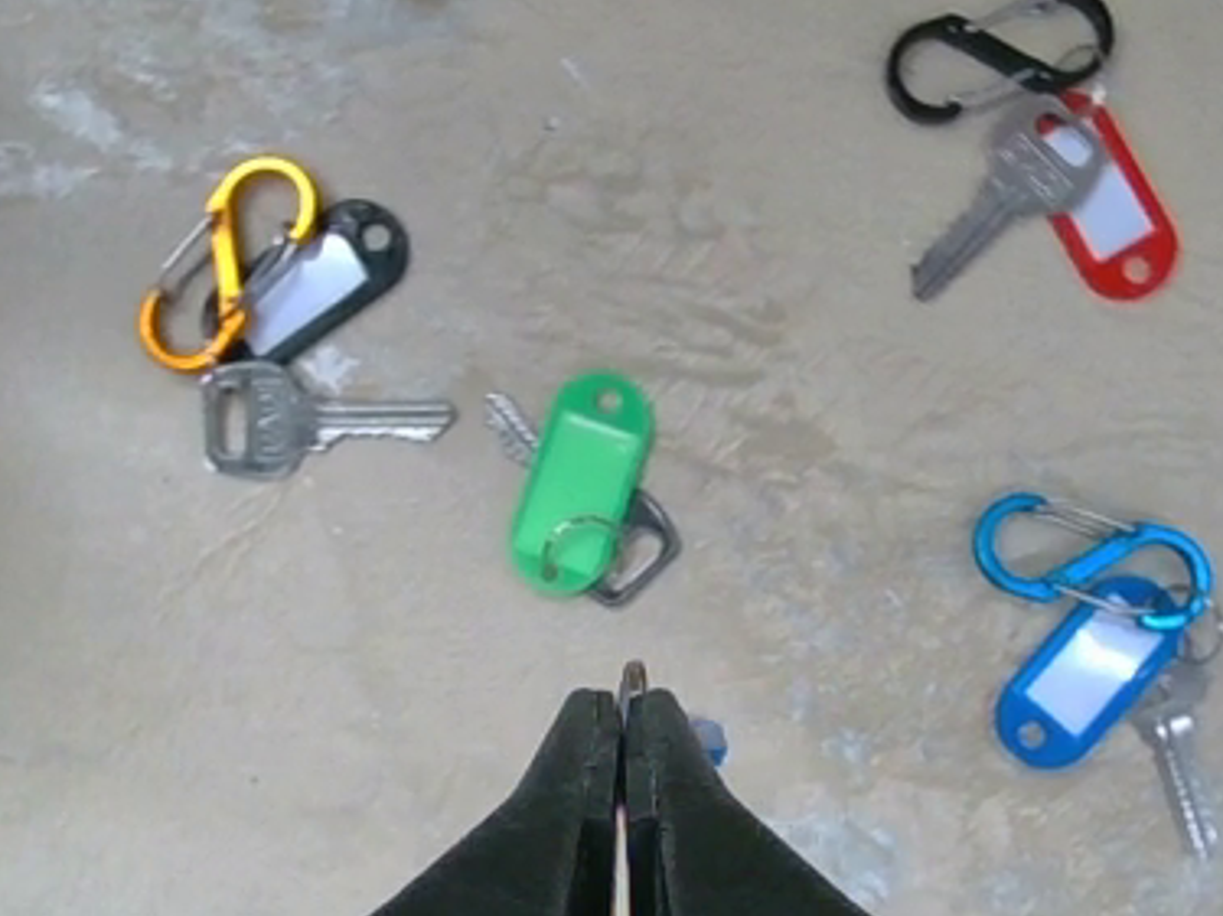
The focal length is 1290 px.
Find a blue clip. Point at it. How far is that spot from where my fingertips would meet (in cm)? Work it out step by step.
Where the fingertips would meet: pixel (621, 717), depth ~ 15.0 cm
Blue clip: pixel (1120, 539), depth ~ 27.5 cm
Ahead = object depth - fingertip depth = 27.5 - 15.0 = 12.5 cm
Right of the fingertips ~ 10.6 cm
Down from the fingertips ~ -2.5 cm
Straight-line distance = sqrt(ahead**2 + right**2 + down**2) = sqrt(12.5**2 + 10.6**2 + (-2.5)**2) = 16.6 cm
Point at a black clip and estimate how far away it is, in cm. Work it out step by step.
Location: (1025, 73)
Opposite edges: (890, 85), (1113, 23)
Span in pixels = sqrt((1113 - 890)**2 + (85 - 23)**2) = 231 px
Physical span ~ 5.2 cm
Depth = focal length * physical span / span in pixels = 1290 * 5.2 / 231 = 29.0 cm
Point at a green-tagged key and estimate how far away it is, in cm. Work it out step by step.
Location: (598, 431)
Opposite edges: (548, 592), (614, 377)
Span in pixels = sqrt((614 - 548)**2 + (592 - 377)**2) = 225 px
Physical span ~ 4.9 cm
Depth = focal length * physical span / span in pixels = 1290 * 4.9 / 225 = 28.1 cm
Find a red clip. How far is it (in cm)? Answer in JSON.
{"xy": [1120, 239], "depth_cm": 27.9}
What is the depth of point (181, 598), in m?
0.276
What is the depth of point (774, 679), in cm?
27.9
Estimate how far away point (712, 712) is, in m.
0.278
